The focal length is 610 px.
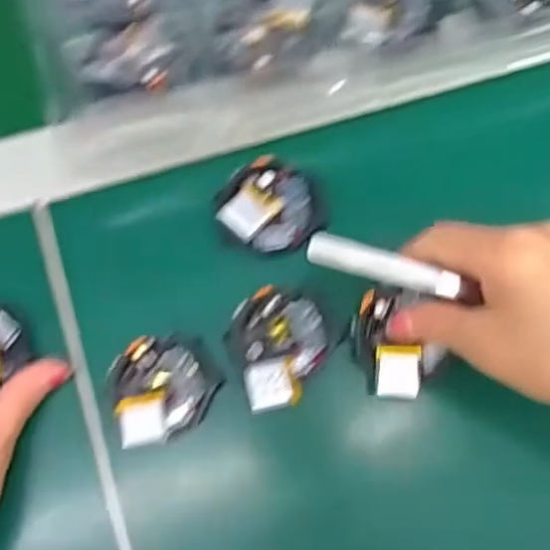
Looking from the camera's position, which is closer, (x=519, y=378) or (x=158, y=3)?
(x=519, y=378)

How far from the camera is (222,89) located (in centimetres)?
33.2

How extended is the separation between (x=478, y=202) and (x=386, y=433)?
25.0cm

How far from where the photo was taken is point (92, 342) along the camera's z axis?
308 millimetres

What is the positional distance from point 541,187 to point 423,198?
0.226 feet

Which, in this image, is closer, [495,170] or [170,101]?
[170,101]

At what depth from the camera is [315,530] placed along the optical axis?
52.9 cm

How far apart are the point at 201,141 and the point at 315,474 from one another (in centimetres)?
34.3

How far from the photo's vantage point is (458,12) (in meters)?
0.35

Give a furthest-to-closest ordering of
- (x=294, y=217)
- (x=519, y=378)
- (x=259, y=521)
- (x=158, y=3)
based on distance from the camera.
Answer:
(x=259, y=521)
(x=158, y=3)
(x=294, y=217)
(x=519, y=378)

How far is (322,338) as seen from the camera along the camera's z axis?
30.6 cm

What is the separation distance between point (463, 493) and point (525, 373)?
33.2cm

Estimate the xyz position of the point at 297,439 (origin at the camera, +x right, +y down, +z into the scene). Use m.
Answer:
(0.021, 0.153, 0.550)

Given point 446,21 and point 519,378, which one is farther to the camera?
point 446,21

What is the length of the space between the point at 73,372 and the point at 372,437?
0.32 metres

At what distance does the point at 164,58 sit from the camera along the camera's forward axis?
33.9 centimetres

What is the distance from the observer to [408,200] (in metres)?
0.38

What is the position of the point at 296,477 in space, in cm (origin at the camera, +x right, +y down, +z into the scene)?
(2.0, 18.7, 54.2)

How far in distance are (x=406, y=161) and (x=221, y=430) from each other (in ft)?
0.96

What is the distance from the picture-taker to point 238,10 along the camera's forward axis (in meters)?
0.35

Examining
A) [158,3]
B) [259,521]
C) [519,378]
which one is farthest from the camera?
[259,521]

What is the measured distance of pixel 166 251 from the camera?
0.33 metres

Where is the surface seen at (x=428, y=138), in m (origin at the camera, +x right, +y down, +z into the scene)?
(0.090, -0.077, 0.373)
